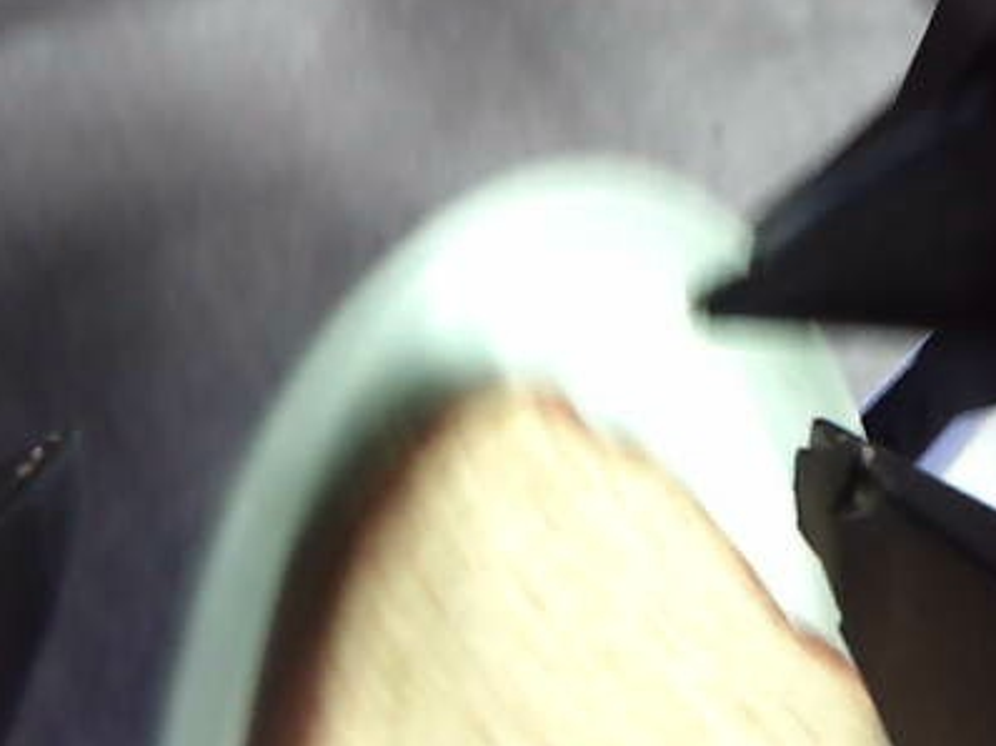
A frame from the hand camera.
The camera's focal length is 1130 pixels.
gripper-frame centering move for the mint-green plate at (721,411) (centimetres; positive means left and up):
-7, -8
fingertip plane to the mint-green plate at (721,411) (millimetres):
150
